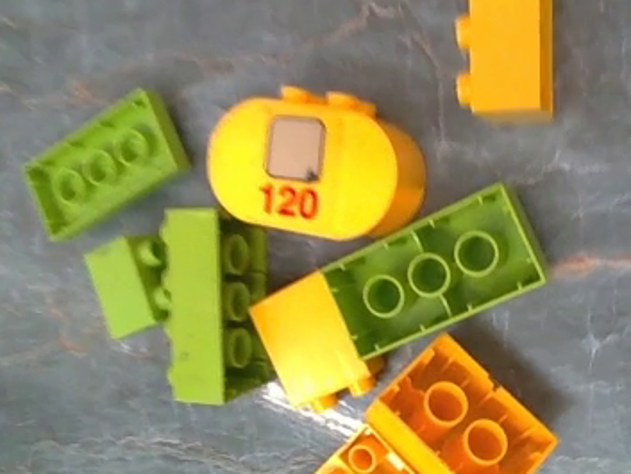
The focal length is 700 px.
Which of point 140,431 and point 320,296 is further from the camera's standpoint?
point 140,431

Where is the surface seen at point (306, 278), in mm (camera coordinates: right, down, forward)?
(-2, 14, 232)

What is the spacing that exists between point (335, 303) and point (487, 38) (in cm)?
9.3

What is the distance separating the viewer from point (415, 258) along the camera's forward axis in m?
0.22

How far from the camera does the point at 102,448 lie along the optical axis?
0.958 ft

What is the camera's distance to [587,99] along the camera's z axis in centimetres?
20.6

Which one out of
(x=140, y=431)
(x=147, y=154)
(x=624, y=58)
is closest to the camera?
(x=624, y=58)

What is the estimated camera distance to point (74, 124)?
0.953 ft

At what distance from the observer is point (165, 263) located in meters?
0.24

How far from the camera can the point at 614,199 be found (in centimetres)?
20.4

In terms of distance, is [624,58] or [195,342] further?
[195,342]

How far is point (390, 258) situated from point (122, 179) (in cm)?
11.0

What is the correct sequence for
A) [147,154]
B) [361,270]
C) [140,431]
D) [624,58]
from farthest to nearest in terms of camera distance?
[140,431]
[147,154]
[361,270]
[624,58]

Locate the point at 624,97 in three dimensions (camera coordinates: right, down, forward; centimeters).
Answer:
(9.3, -4.2, 20.2)

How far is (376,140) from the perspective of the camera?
0.20 meters

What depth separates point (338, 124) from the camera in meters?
0.21

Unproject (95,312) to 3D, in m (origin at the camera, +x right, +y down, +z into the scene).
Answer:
(-0.087, 0.030, 0.290)

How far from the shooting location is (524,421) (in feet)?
0.67

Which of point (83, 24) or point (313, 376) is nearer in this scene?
point (313, 376)

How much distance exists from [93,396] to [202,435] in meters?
0.05

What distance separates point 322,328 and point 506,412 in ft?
0.21

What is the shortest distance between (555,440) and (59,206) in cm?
20.5

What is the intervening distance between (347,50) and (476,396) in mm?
122
